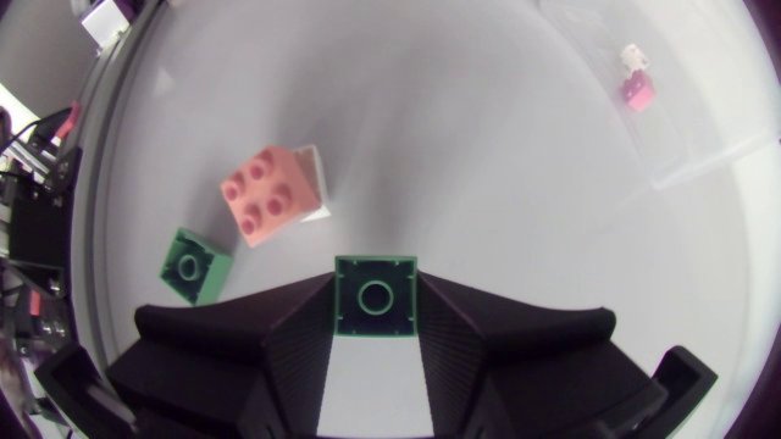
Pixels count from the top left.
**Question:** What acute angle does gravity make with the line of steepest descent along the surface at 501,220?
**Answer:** 90°

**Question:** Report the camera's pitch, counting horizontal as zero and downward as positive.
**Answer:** 76°

